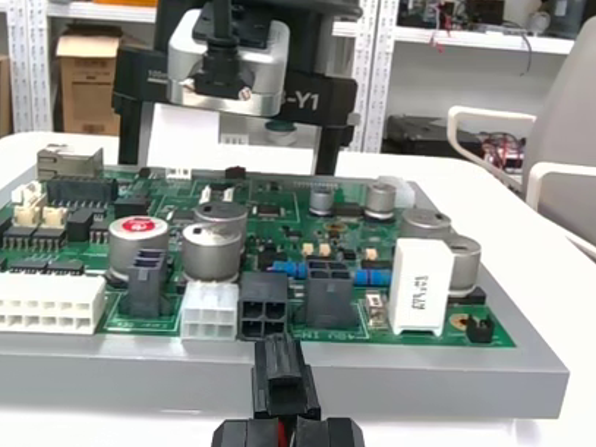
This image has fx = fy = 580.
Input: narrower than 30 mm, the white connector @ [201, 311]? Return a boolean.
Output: true
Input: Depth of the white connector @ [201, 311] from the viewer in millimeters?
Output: 151
